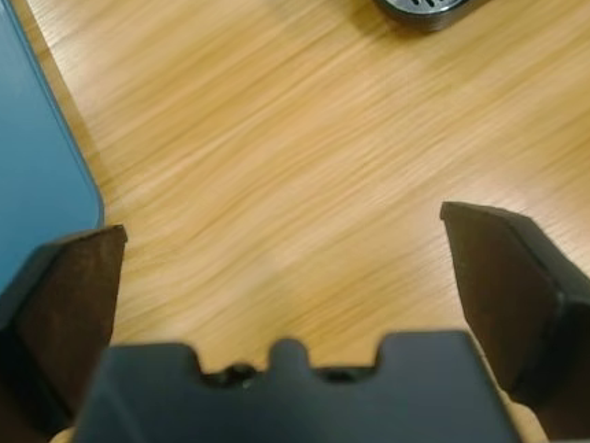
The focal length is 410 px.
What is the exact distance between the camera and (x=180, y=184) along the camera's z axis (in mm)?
255

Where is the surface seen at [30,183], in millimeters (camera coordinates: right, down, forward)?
(-170, -25, 261)

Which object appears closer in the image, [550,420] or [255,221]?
[550,420]

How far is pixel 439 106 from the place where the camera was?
25.0cm

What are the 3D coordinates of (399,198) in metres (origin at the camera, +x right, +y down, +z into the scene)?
(0.062, -0.013, 0.243)

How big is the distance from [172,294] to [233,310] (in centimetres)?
4.0

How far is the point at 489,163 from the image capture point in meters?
0.242

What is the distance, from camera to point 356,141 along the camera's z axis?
25.1 cm

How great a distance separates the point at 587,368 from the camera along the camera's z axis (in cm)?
7.2

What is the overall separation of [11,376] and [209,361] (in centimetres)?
17.3

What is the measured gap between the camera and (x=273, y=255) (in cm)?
24.3

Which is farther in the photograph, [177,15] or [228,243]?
[177,15]

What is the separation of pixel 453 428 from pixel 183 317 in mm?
216

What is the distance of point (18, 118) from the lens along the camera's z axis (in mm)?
269

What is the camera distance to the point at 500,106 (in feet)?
0.812

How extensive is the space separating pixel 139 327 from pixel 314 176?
0.462 ft

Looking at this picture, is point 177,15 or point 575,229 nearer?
point 575,229

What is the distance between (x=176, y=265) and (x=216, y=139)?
0.270 feet

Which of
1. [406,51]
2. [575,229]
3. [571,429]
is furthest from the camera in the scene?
[406,51]

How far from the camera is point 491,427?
0.046 m

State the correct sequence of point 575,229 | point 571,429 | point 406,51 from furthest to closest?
point 406,51
point 575,229
point 571,429

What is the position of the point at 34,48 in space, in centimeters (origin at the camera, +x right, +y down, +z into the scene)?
(-17.4, -11.5, 27.8)

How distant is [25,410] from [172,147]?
20.4 cm
